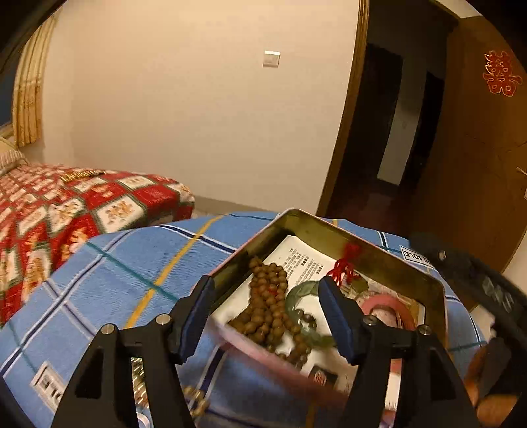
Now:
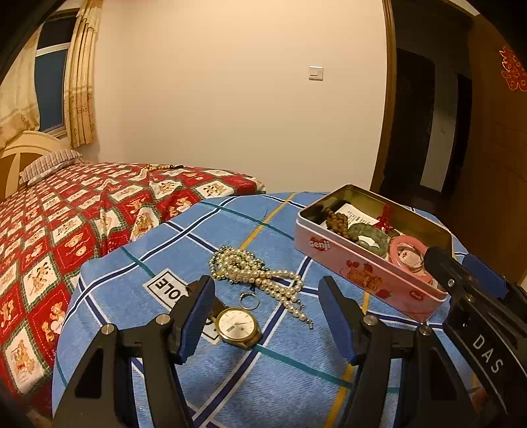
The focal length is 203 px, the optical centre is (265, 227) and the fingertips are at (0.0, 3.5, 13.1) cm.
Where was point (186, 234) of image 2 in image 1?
[61, 305]
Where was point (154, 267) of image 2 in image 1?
[35, 358]
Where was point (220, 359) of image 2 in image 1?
out of view
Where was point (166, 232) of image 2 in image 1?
[43, 299]
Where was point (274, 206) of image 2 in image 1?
[177, 247]
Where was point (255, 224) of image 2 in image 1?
[143, 288]
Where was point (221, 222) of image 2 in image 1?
[102, 283]
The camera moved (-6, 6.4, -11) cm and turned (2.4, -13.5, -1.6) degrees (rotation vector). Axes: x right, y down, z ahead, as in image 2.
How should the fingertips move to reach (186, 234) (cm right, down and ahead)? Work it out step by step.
Match in image 1: (61, 305)
Lens distortion: too large to triangulate
Estimated depth ≈ 25.5 cm
Right of the camera ≈ -10.6 cm
Down from the camera ≈ 1.0 cm
Offset = (right, down, depth) − fingertips = (-10.6, 1.0, 25.5) − (0.0, 3.5, 13.1) = (-10.6, -2.5, 12.4) cm
Between the fingers? no
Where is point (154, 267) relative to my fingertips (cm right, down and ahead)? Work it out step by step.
Match in image 1: (35, 358)
Lens distortion: too large to triangulate
Estimated depth ≈ 19.8 cm
Right of the camera ≈ -12.3 cm
Down from the camera ≈ 4.4 cm
Offset = (right, down, depth) − fingertips = (-12.3, 4.4, 19.8) − (0.0, 3.5, 13.1) = (-12.3, 0.9, 6.7) cm
Between the fingers? no
